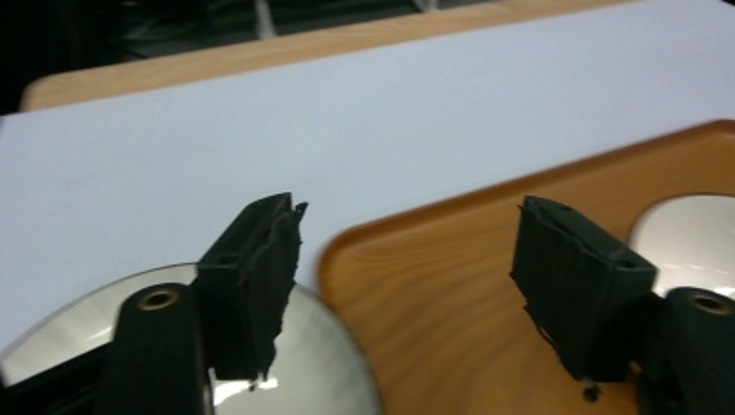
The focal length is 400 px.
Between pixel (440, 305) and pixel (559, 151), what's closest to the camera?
Pixel (440, 305)
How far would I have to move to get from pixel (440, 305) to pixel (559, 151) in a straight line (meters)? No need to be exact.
0.18 m
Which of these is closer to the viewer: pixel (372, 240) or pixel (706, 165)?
Pixel (372, 240)
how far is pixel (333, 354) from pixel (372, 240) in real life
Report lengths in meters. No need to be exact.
0.09 m
